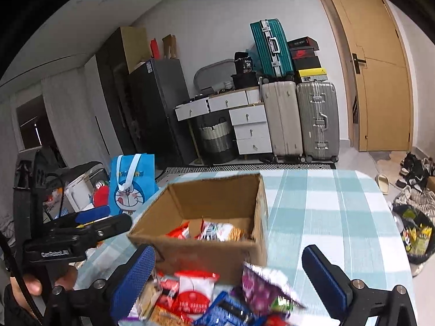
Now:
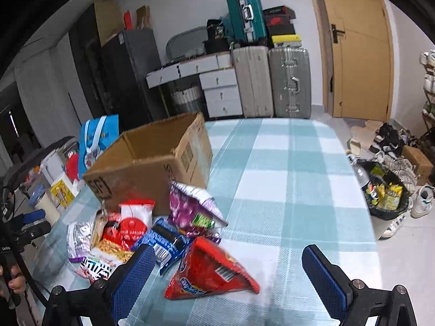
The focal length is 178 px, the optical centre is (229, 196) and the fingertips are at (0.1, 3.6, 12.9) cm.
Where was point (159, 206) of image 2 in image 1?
[222, 279]
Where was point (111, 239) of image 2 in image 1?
[166, 308]
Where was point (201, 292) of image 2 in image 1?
out of view
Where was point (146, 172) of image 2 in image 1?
[215, 253]
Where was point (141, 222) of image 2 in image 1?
[204, 295]
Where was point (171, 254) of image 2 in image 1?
out of view
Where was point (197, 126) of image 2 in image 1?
[262, 193]
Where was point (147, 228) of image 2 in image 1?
[210, 301]
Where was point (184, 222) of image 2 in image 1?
[261, 305]
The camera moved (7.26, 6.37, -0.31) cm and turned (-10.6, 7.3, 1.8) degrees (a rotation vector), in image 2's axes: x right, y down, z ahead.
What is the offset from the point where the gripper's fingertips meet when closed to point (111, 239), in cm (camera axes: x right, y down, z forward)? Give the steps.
Match in image 1: (166, 308)
Lens distortion: too large to triangulate
Depth by eye ≈ 24.0 cm
Right of the camera ≈ -19.4 cm
Down from the camera ≈ 7.1 cm
From the fingertips = (right, down, depth) − fingertips = (-19.4, 7.1, 24.0) − (0.1, 3.6, 12.9) = (-19.5, 3.5, 11.1) cm
Would closing now pinch that exact spot? no
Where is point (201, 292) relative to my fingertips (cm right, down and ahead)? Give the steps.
Match in image 1: out of view, so can't triangulate
Depth by eye ≈ 17.1 cm
Right of the camera ≈ -2.9 cm
Down from the camera ≈ 10.4 cm
From the fingertips = (right, down, depth) − fingertips = (-2.9, 10.4, 17.1) − (0.1, 3.6, 12.9) = (-3.0, 6.8, 4.2) cm
Would closing now pinch that exact spot? no
